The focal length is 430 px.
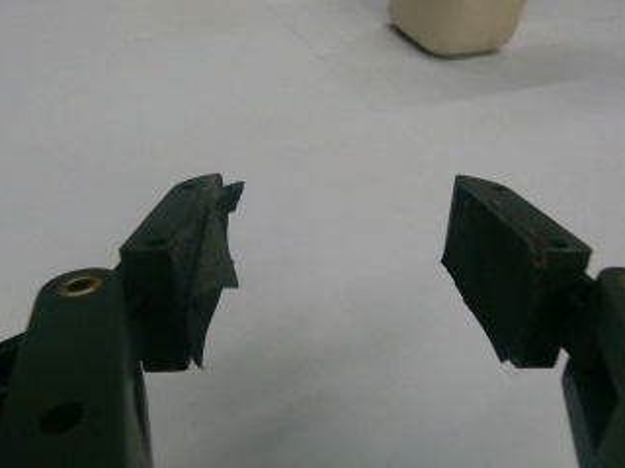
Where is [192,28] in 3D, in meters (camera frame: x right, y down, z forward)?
(-0.088, -0.150, 0.308)

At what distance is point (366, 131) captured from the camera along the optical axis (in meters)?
0.240

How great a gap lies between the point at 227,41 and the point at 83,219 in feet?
0.600

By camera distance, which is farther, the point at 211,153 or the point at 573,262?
the point at 211,153

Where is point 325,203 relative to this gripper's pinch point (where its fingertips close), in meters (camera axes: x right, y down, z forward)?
(0.000, -0.009, 0.088)

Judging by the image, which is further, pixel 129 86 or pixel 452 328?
pixel 129 86

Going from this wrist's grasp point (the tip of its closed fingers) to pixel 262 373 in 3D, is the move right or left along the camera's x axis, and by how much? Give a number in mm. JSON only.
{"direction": "left", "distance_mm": 22}

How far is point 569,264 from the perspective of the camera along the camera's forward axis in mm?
75

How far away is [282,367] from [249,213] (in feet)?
0.240

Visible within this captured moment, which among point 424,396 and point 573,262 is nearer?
point 573,262

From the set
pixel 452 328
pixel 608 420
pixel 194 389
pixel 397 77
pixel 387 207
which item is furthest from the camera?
pixel 397 77

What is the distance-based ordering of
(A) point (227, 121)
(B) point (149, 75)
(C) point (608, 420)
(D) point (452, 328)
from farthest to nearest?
(B) point (149, 75) → (A) point (227, 121) → (D) point (452, 328) → (C) point (608, 420)

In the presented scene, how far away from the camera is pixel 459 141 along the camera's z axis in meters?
0.242

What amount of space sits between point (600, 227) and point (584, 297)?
156mm

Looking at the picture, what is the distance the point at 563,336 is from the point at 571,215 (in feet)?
0.504

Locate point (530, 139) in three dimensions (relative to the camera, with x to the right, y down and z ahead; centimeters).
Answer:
(13.0, -5.7, 25.2)

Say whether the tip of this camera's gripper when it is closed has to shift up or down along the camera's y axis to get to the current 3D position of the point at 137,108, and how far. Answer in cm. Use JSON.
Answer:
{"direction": "up", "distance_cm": 6.5}

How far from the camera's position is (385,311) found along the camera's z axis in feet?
0.524

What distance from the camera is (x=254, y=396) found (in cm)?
13.3

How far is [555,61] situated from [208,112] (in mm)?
277

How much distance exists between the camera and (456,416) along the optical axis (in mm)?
135

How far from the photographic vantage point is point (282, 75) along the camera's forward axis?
27.4 centimetres

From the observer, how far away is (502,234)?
8.6 cm

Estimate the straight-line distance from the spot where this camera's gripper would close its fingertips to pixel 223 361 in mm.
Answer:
67

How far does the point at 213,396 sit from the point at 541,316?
3.84 inches

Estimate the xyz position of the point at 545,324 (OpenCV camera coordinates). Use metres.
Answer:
(0.045, 0.017, 0.080)

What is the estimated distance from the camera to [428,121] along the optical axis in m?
0.254
